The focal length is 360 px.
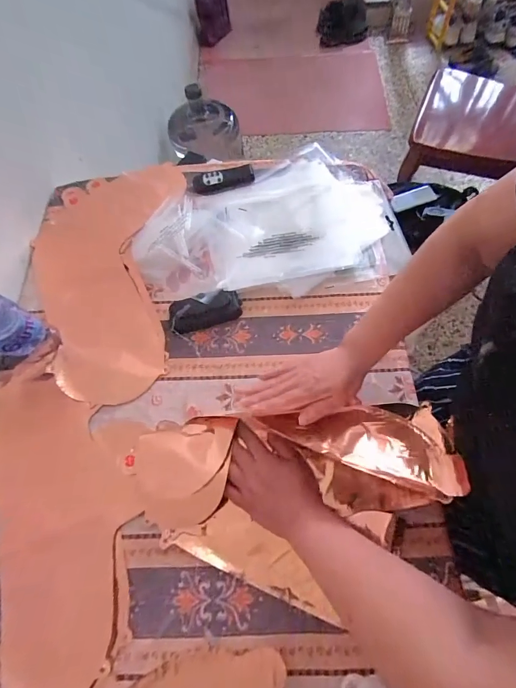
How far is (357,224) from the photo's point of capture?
57.6 centimetres

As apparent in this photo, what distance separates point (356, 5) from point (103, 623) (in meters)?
2.509

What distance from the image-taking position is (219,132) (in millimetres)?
1218

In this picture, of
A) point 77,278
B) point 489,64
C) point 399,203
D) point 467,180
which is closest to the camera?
point 77,278

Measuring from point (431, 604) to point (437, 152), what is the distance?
3.725 ft

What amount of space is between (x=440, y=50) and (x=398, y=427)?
7.022ft

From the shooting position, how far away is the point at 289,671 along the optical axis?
417 mm

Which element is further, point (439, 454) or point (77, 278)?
point (77, 278)

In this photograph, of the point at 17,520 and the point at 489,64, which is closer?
the point at 17,520

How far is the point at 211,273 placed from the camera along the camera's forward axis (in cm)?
58.7

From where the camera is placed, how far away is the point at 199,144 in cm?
123.9

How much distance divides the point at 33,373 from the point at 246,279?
0.336 metres

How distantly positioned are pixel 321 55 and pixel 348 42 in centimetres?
17.3

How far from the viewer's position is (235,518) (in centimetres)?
46.7

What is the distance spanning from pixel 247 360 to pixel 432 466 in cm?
27.1

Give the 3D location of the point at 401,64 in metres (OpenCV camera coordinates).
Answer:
(0.725, -1.414, 1.575)

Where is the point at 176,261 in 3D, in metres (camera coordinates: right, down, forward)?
(-0.128, -0.142, 0.590)

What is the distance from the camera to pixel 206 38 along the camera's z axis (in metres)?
1.705

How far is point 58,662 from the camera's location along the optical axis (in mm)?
446

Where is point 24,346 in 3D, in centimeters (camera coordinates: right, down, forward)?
(-32.8, -0.6, 55.8)

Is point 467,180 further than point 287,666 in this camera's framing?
Yes

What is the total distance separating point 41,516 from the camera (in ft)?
1.640

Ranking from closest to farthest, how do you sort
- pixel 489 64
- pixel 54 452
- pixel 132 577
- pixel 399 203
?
pixel 132 577, pixel 54 452, pixel 399 203, pixel 489 64
